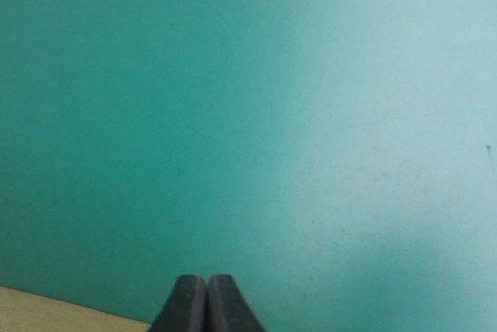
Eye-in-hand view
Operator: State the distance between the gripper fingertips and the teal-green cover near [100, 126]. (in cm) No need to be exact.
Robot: 24 cm.
